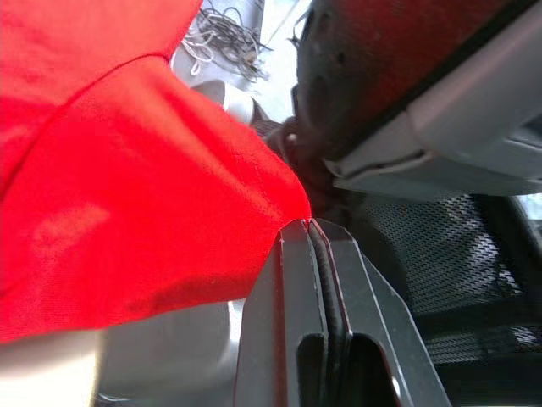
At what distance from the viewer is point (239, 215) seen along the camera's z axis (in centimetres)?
11.4

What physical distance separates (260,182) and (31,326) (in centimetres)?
8.7

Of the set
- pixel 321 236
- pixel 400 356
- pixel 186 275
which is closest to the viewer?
pixel 400 356

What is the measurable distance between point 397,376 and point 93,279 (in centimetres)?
10.0

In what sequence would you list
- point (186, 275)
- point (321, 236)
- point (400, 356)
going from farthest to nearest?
point (186, 275) > point (321, 236) > point (400, 356)

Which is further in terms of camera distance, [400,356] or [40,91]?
[40,91]

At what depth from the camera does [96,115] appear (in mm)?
122

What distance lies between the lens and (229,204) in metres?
0.115

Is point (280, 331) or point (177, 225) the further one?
point (177, 225)

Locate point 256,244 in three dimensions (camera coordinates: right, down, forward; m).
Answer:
(-0.005, 0.014, 0.112)

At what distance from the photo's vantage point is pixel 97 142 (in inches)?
4.74

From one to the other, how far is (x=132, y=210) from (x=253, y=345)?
0.077 metres

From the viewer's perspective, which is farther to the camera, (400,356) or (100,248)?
(100,248)

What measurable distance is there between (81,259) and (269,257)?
73 mm

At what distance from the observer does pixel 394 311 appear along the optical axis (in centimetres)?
6.4

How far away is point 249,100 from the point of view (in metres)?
0.401

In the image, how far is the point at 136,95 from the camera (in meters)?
0.126

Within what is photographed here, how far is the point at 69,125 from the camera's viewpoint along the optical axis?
119mm

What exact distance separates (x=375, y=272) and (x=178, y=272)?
0.069 meters

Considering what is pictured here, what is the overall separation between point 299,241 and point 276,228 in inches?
1.31

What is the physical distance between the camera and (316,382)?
0.060 meters

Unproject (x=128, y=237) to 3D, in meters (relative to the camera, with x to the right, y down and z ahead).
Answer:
(-0.050, 0.012, 0.116)

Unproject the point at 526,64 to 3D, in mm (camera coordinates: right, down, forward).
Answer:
(88, -48, 113)
